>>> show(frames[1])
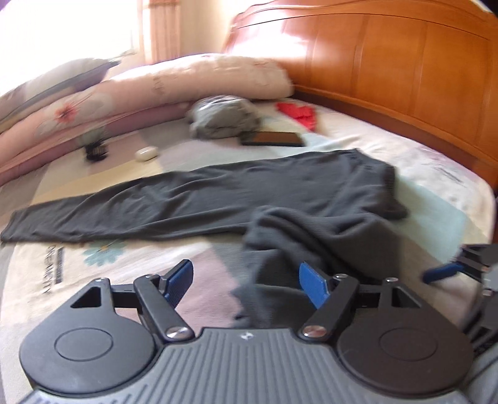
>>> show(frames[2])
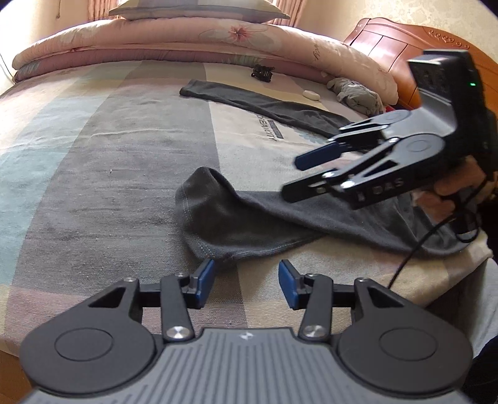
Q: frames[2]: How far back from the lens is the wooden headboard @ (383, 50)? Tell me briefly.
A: About 42.8 inches from the camera.
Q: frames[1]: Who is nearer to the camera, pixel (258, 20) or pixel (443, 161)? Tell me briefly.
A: Pixel (443, 161) is nearer the lens.
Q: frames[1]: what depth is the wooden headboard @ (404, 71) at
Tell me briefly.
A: The wooden headboard @ (404, 71) sits about 21.4 inches away.
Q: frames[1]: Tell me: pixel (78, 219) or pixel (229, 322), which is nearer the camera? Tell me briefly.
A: Pixel (229, 322) is the nearer one.
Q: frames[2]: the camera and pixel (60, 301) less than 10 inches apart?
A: yes
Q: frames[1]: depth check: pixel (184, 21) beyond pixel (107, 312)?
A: yes
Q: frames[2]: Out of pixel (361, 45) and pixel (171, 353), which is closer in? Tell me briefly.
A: Pixel (171, 353) is closer.
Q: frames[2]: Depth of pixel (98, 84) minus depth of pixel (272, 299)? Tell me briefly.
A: by 10.6 inches
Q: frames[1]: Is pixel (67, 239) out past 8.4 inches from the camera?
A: yes
